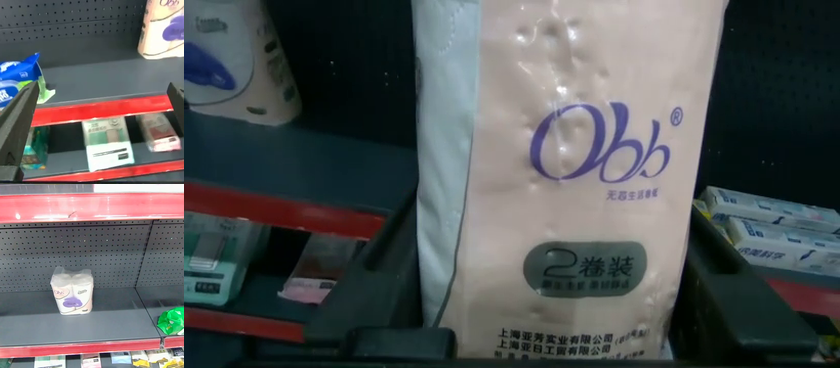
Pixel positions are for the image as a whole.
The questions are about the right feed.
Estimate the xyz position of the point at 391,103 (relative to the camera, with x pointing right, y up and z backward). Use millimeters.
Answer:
(-209, 143, -595)

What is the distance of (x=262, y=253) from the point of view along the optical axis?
78.1cm

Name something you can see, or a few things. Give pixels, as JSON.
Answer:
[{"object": "held pack", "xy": [574, 154]}]

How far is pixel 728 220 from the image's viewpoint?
452mm

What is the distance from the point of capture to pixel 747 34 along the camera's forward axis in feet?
1.772

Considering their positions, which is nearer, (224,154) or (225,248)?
(224,154)

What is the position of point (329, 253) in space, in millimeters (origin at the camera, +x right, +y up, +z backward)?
(-423, -161, -786)

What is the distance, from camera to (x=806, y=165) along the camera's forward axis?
665mm

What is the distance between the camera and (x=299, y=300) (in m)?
0.727

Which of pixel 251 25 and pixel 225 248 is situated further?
pixel 225 248

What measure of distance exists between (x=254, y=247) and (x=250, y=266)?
0.051m

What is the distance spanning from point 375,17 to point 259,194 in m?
0.309

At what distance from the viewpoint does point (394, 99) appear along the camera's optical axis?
23.41 inches

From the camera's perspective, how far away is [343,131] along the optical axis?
0.543m

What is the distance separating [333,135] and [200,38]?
0.623ft

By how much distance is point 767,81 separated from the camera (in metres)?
0.581

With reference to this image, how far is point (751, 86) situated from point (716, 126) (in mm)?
86
